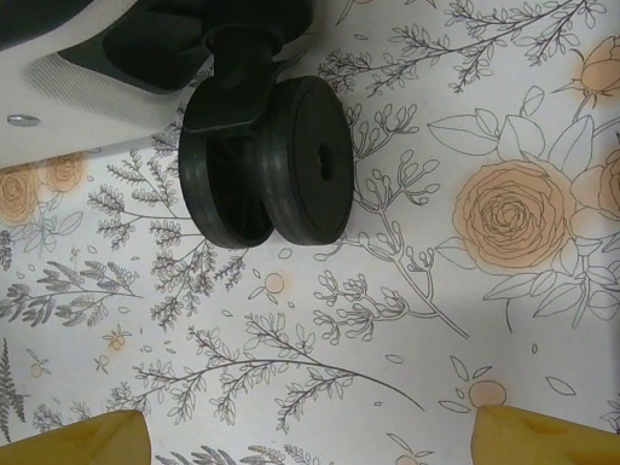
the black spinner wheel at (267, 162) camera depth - 14 cm.
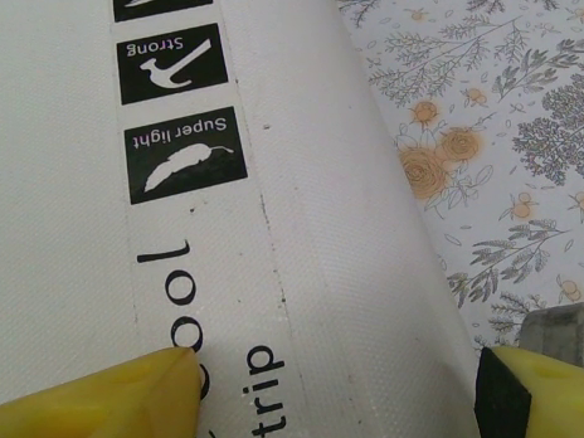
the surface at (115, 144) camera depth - 12 cm.
